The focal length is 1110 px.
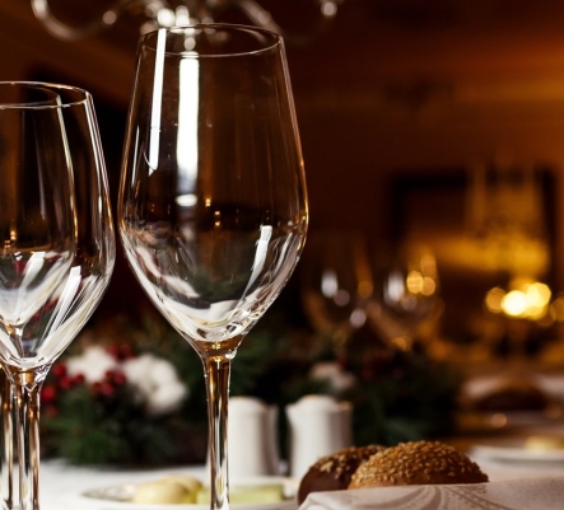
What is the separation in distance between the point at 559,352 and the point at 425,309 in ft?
4.76

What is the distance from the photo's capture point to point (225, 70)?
0.69 m

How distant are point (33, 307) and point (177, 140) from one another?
5.1 inches

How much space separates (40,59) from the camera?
23.8 feet

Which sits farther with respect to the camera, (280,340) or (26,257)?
(280,340)

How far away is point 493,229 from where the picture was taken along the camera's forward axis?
9.39 metres

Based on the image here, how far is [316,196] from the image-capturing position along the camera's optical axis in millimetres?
10707

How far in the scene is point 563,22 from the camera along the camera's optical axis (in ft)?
26.5

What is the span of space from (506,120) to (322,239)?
8.73 meters

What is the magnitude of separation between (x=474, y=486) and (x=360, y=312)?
1476 mm

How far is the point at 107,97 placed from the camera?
27.8 feet

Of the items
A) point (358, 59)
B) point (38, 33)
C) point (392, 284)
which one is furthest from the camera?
point (358, 59)

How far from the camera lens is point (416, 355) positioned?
1.70 meters

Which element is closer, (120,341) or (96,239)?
(96,239)

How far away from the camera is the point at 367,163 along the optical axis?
10726 mm

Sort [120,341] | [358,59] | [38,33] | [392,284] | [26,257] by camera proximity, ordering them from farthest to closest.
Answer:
1. [358,59]
2. [38,33]
3. [392,284]
4. [120,341]
5. [26,257]

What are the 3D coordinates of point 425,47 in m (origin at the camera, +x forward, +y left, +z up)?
(8.84, -1.14, 1.65)

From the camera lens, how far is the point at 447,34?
8417 millimetres

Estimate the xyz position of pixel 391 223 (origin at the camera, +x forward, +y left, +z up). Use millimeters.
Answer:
(10654, -1052, 306)

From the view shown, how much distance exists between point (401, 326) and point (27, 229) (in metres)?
1.48

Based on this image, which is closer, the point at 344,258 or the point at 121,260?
the point at 344,258

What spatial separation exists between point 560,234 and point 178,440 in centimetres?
923

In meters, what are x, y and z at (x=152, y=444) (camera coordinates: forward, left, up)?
(1.38, 0.16, -0.24)
